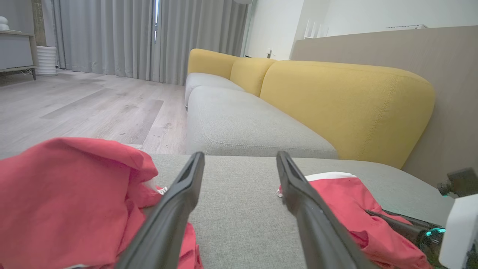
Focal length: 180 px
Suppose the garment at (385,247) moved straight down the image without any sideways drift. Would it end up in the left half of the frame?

No

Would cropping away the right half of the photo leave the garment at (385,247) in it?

No

